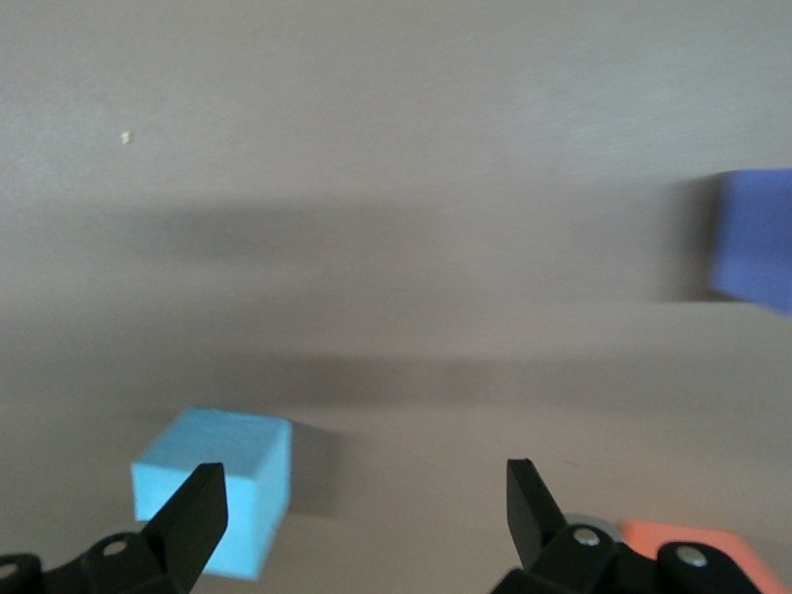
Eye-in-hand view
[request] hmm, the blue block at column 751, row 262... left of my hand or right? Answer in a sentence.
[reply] In the photo, the blue block at column 751, row 262 is found to the right of the gripper.
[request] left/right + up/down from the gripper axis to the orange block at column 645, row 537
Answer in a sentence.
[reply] The sideways and vertical offset from the gripper's axis to the orange block at column 645, row 537 is 6.2 inches to the right and 3.7 inches down.
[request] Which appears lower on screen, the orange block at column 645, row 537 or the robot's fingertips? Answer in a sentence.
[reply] The orange block at column 645, row 537 is lower in the photo.
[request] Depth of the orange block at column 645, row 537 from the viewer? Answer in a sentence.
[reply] The orange block at column 645, row 537 is at a depth of 11.0 inches.
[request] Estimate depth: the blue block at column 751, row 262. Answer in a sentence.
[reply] Relative to the camera, the blue block at column 751, row 262 sits at a depth of 8.3 inches.
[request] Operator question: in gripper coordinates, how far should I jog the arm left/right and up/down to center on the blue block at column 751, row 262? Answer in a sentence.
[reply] To center the blue block at column 751, row 262 on the tool axis, the gripper moves 6.6 inches to the right and 2.7 inches up.
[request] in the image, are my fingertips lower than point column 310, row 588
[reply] No.
